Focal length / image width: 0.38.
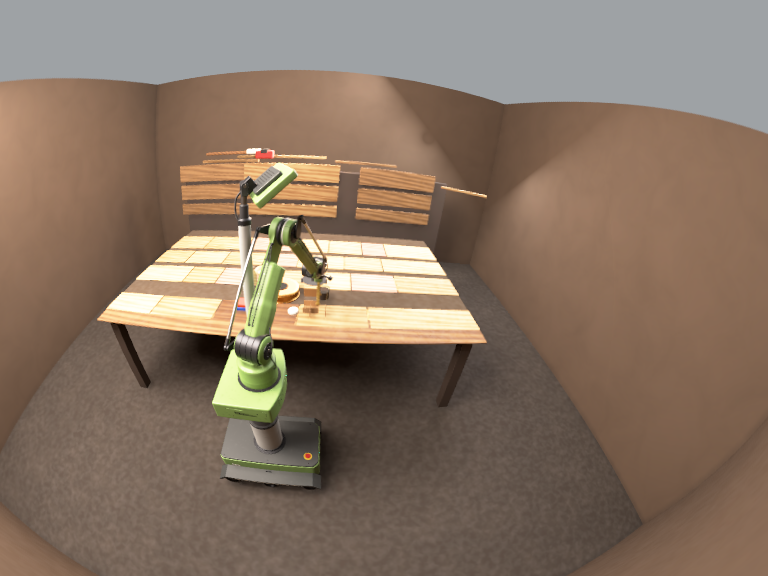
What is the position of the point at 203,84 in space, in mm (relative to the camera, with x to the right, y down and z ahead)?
(-2513, -2833, 2824)

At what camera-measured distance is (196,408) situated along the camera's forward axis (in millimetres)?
1764

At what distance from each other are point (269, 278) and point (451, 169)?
3.625 meters

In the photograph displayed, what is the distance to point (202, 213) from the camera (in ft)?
10.560

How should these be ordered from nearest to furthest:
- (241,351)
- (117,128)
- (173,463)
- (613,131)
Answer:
(241,351), (173,463), (613,131), (117,128)

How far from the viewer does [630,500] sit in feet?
4.171

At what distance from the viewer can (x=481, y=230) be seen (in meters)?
4.414

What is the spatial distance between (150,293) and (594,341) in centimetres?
366.7

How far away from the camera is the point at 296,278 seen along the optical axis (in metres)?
2.164

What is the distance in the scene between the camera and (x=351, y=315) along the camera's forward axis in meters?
1.847

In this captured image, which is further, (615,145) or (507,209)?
(507,209)

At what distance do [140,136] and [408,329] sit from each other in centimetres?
432.9

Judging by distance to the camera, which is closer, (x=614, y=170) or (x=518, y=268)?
(x=614, y=170)

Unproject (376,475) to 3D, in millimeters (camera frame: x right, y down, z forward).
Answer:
(-48, 1200, 1607)

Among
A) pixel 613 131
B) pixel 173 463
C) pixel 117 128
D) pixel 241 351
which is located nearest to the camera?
pixel 241 351

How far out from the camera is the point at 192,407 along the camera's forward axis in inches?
69.31

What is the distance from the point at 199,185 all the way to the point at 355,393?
10.226ft

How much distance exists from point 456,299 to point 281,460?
65.45 inches

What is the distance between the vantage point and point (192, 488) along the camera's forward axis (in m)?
1.235

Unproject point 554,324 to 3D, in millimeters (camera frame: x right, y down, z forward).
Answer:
(1781, 381, 2684)

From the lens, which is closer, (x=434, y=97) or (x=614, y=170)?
(x=614, y=170)

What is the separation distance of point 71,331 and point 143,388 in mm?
1411

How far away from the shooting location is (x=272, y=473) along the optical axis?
1370 mm
